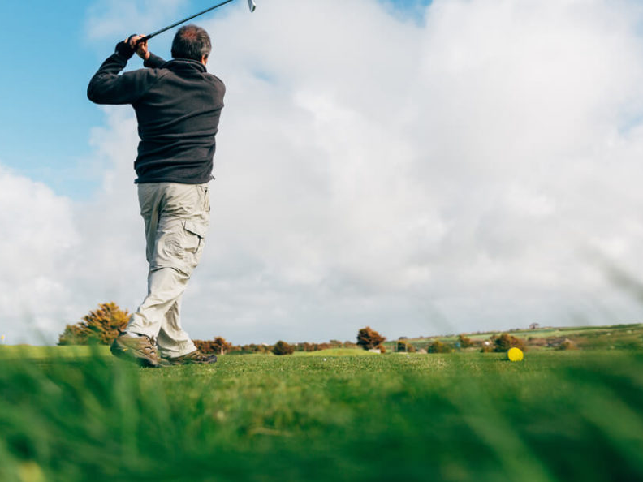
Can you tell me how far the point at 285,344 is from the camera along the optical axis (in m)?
8.67

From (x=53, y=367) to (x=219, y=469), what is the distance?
3.45ft

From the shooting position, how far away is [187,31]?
15.5 feet

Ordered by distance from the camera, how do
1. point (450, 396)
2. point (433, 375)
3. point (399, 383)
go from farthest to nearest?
point (433, 375), point (399, 383), point (450, 396)

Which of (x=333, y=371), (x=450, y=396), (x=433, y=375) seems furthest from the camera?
(x=333, y=371)

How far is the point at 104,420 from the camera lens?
1383 millimetres

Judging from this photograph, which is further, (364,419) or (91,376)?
(91,376)

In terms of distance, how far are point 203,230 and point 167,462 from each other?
11.9ft

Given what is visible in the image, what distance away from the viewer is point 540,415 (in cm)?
103

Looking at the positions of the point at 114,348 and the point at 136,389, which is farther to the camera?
the point at 114,348

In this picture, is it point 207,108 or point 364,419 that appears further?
point 207,108

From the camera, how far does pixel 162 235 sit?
4419mm

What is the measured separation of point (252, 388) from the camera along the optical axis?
2.14 metres

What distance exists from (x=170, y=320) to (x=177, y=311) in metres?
0.11

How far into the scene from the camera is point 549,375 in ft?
6.10

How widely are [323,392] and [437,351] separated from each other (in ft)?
17.8

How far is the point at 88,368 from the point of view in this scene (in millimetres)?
1680

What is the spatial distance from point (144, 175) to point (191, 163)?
405 millimetres

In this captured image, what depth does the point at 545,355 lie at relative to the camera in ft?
16.3

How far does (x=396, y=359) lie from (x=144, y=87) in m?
3.18

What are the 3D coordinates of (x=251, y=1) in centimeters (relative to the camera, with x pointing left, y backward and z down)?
(86, -666, -296)

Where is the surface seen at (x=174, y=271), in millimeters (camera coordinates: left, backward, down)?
(1179, -4345, 245)

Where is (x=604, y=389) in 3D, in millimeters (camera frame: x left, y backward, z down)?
(-579, -1079, 304)
